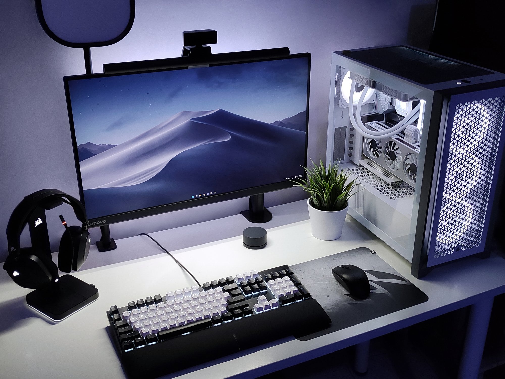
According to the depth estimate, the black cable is 5.9 feet from the camera.
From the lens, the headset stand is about 5.4 feet away.
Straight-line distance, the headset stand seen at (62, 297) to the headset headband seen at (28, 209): 0.7 feet.
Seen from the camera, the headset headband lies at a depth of 5.1 feet.
